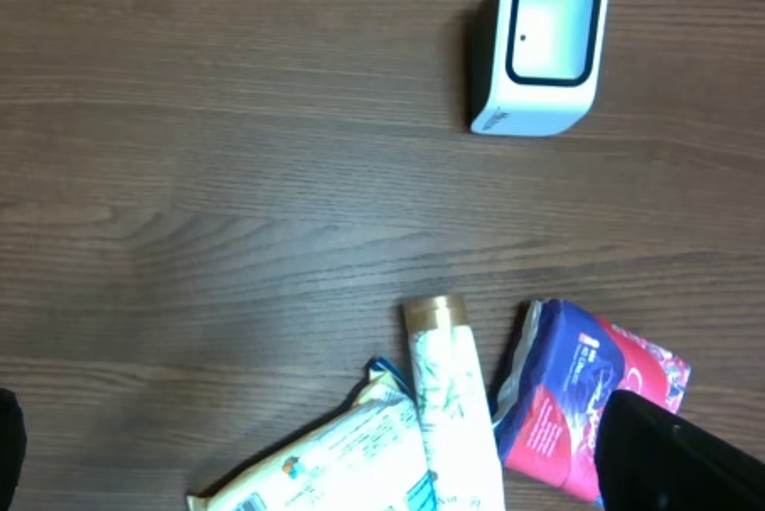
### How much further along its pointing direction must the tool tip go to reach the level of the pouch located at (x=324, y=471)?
8.2 in

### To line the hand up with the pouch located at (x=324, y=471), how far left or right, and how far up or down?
Right: 0.7 in; down: 10.3 in

